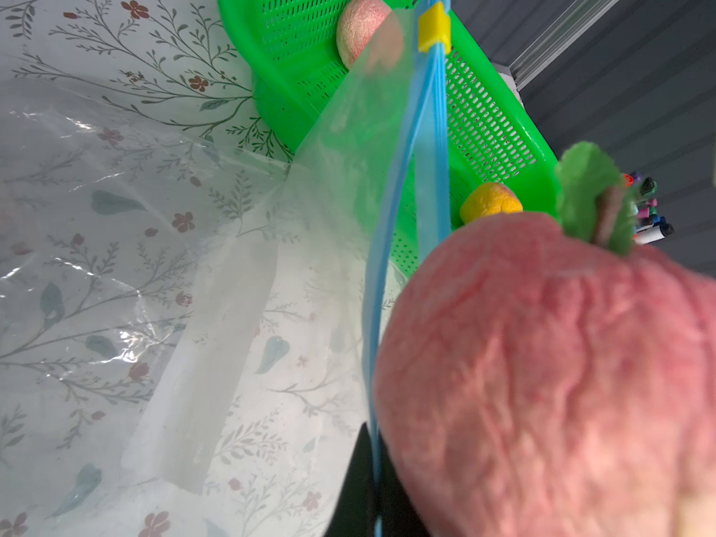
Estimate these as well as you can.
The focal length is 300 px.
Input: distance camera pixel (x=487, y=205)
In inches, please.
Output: That's 13 inches.
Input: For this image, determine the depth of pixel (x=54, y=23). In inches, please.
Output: Its depth is about 10 inches.
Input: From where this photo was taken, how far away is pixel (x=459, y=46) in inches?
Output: Maybe 14 inches.
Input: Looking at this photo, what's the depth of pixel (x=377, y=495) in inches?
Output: Approximately 3 inches.
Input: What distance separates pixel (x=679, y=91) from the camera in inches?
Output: Roughly 17 inches.
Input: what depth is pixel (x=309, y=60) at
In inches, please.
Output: I'd say 13 inches.
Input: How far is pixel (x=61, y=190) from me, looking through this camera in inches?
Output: That's 9 inches.
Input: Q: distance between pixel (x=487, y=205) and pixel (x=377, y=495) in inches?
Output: That's roughly 13 inches.
